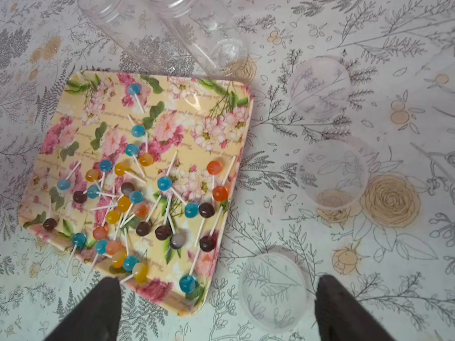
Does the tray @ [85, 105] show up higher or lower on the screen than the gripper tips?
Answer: In the camera image, the tray @ [85, 105] appears higher than the gripper tips.
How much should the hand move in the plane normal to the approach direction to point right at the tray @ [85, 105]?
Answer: Aligning the claw with the tray @ [85, 105] in gripper coordinates takes 192 millimeters to the left and 43 millimeters down.
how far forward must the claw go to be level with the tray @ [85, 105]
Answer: Roughly 308 millimeters.
